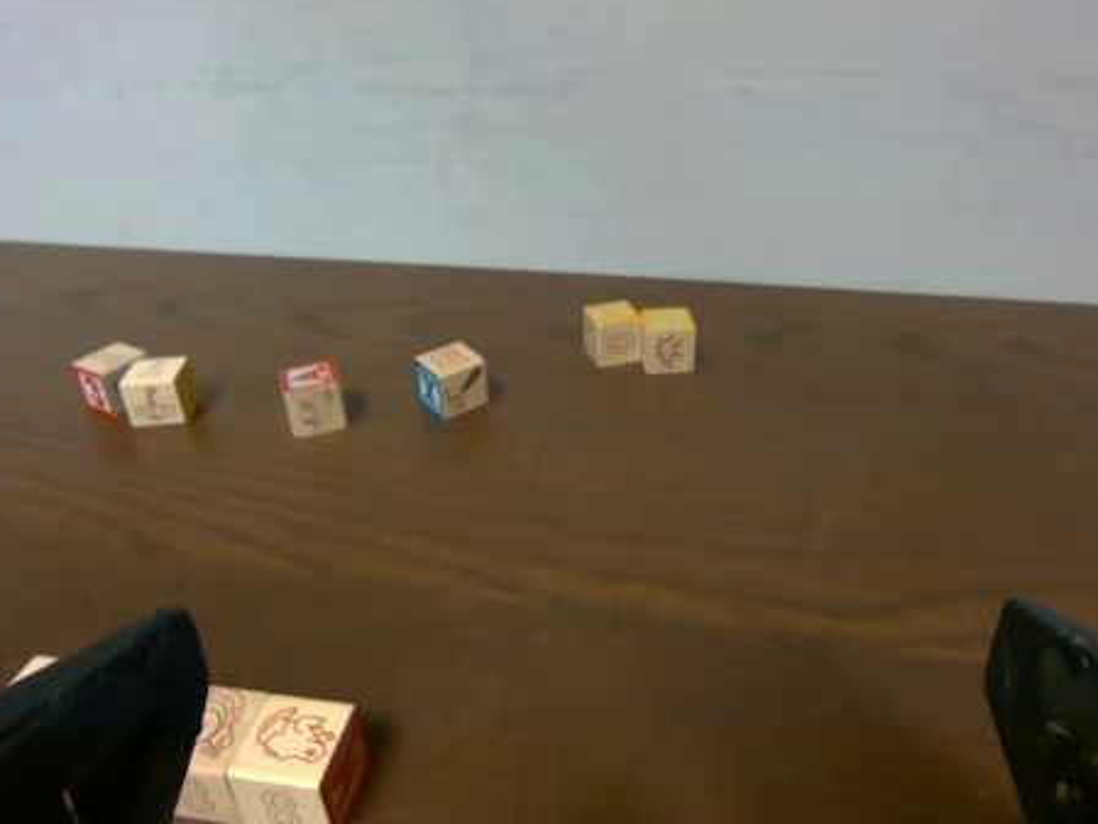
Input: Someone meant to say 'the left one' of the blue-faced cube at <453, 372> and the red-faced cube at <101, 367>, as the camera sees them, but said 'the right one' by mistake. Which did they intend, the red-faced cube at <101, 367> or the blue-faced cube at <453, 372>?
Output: the red-faced cube
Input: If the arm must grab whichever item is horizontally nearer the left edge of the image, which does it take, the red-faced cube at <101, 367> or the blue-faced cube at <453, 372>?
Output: the red-faced cube
